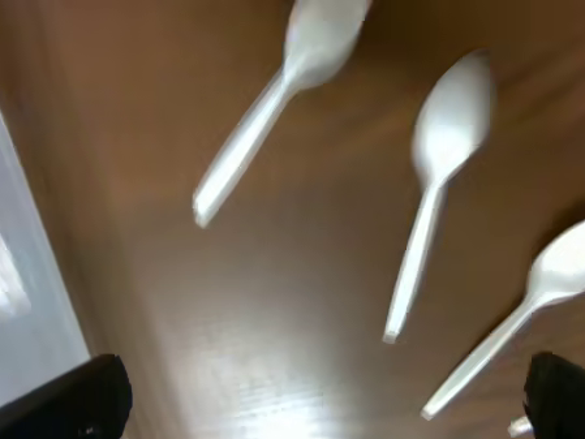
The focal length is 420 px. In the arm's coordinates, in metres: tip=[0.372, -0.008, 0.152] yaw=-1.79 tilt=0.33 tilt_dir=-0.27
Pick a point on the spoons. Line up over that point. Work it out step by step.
Spoons: pixel (435, 183)
Where the gripper would land: (316, 262)
Gap right in the image ≈ 0.073 m
Gap up in the image ≈ 0.050 m
Image right, in the arm's axes = (cos(yaw), sin(yaw)) = (cos(-1.79), sin(-1.79)) = (-0.217, -0.976)
Image up, in the arm's axes = (-sin(yaw), cos(yaw)) = (0.976, -0.217)
Move = gap right × image right + gap up × image up = 0.073 × (-0.217, -0.976) + 0.050 × (0.976, -0.217) = (0.033, -0.082) m
Goal = tip + move = (0.372, -0.008) + (0.033, -0.082) = (0.405, -0.090) m
Distance to move = √(0.033² + (-0.082)²) = 0.088 m
Lined up before moving (within 0.02 m)? 0.088 ≥ 0.02, so no
